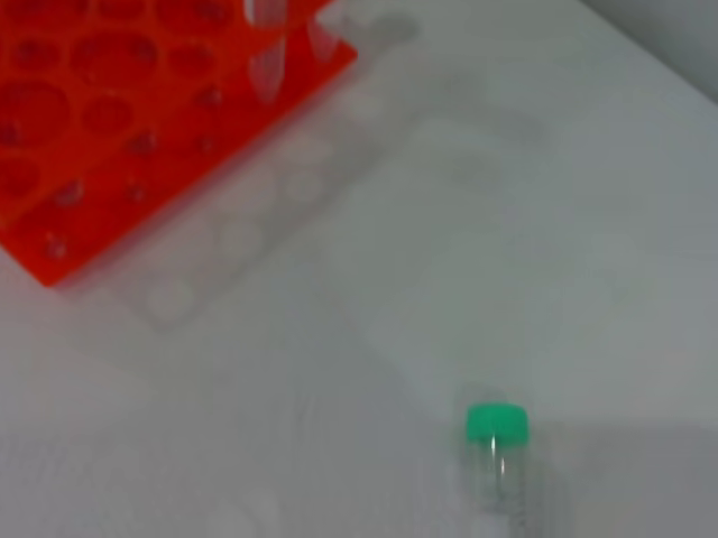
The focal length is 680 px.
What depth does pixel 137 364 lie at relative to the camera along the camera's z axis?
0.868 ft

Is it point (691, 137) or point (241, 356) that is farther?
point (691, 137)

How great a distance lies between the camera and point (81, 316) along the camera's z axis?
27.0 centimetres

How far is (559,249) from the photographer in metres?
0.320

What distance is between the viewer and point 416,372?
0.918ft

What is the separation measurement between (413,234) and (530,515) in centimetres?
12.7

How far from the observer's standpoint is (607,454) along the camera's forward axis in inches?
10.86

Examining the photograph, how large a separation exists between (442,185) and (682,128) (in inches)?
5.77

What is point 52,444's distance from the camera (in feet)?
0.810

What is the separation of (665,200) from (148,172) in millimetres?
250

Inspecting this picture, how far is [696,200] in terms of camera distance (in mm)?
347

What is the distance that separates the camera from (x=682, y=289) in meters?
0.319

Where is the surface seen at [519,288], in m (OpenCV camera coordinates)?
(0.069, 0.008, 0.306)

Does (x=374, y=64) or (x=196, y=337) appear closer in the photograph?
(x=196, y=337)

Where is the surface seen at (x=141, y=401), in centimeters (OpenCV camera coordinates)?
(-8.5, 5.0, 25.9)

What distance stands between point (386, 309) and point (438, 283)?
0.028 meters

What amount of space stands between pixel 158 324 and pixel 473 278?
13.6 cm

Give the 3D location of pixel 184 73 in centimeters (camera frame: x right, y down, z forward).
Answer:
(-7.4, -8.0, 27.8)

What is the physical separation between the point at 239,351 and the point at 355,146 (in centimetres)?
11.9

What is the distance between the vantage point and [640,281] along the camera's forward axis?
0.317 metres
